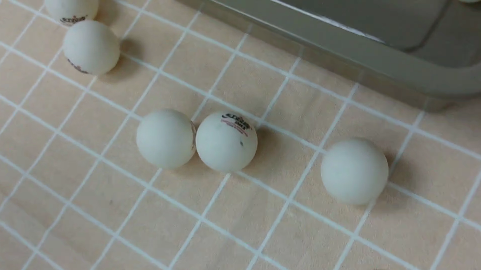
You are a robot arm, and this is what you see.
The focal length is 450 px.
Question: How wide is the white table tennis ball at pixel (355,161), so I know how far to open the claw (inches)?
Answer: Around 1.6 in, I'd say.

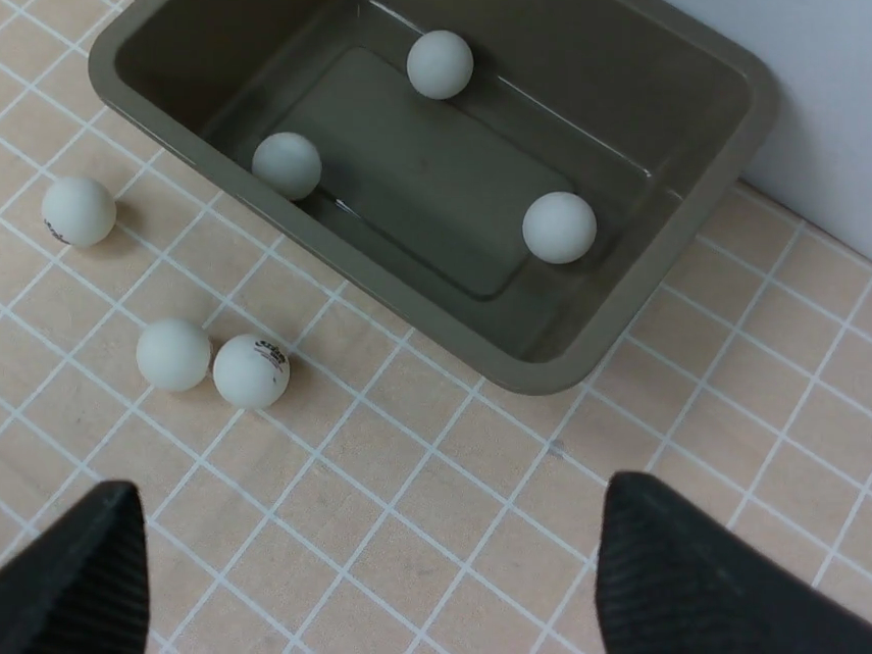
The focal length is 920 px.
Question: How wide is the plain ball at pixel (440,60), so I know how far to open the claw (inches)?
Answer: Around 1.6 in, I'd say.

